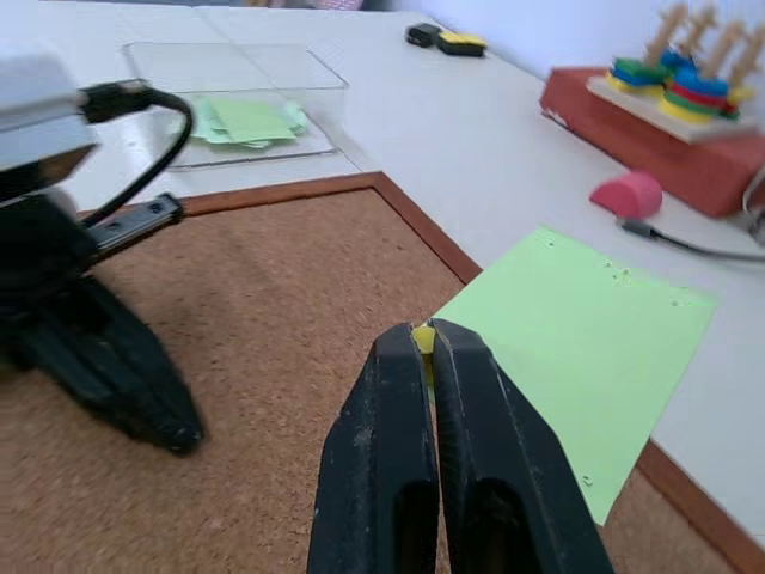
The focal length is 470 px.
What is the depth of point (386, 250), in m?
0.284
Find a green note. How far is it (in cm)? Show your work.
Location: (595, 340)
Edges: (450, 301), (660, 413)
Span in pixels = √((660 − 450)² + (413 − 301)²) = 238 px
Actual span ≈ 5.8 cm
Distance = focal length × actual span ÷ span in pixels = 470 × 5.8 ÷ 238 = 11.5 cm
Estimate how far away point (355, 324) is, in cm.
23.5
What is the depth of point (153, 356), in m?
0.171
